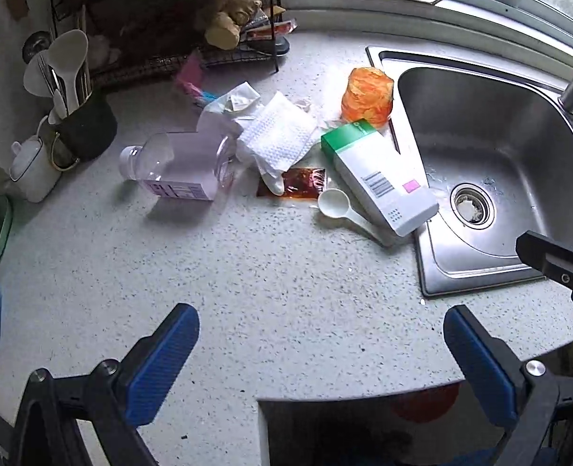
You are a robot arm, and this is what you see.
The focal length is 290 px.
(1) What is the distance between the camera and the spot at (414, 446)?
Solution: 28.8 in
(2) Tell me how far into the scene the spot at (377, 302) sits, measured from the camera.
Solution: 9.5 in
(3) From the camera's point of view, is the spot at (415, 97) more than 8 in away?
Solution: yes
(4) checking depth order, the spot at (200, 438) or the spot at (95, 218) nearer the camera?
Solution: the spot at (200, 438)
